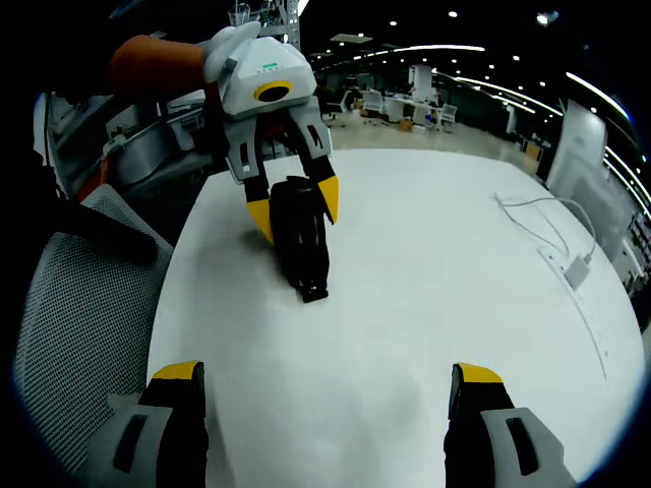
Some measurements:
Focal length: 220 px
how far the spot at pixel (226,253) from the tape measure at (302,237)
Report lengths in m.
=> 0.115 metres.
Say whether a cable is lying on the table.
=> Yes, a cable is there.
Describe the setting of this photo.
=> It is a large indoor office-like space with a dark ceiling and strip lights.
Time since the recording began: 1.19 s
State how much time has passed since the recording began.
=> 1.19 s
ok so the tape measure at (302,237) and the spot at pixel (226,253), which one is further away from the camera in this shot
=> The spot at pixel (226,253).
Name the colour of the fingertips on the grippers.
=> The gripper fingertips are yellow.
